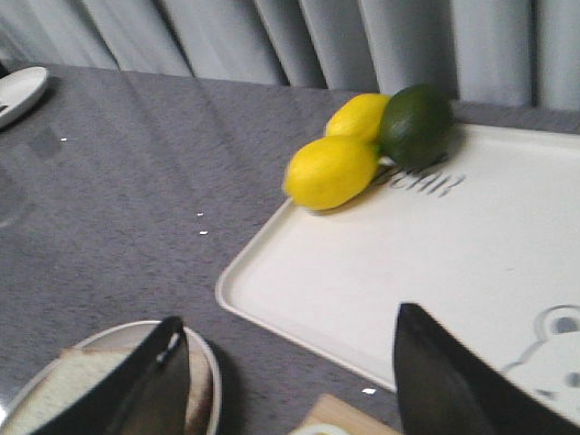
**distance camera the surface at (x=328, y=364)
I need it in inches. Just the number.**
15.0

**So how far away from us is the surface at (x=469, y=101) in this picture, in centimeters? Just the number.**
56.4

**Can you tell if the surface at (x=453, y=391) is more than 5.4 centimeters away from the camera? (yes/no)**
Yes

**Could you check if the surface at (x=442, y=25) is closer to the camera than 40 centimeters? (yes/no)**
No

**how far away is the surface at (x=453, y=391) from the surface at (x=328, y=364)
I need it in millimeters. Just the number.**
307

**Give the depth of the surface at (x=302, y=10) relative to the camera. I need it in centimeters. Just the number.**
65.3

